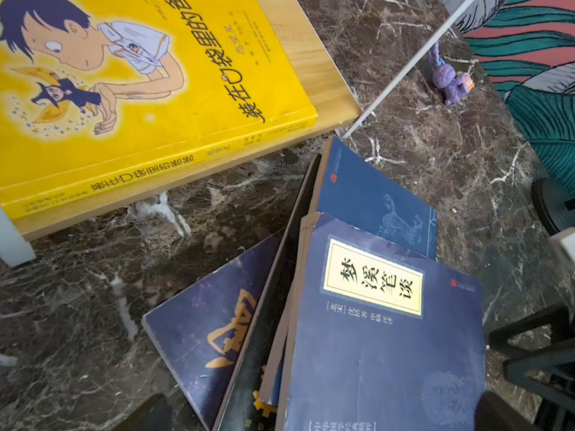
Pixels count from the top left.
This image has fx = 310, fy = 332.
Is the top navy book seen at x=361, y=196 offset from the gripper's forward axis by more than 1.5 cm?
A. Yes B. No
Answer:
A.
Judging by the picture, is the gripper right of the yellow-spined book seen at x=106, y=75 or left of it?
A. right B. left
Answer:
A.
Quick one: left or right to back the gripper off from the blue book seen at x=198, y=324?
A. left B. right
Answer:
B.
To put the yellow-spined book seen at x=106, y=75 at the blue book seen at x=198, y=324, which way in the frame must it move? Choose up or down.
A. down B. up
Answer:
A.
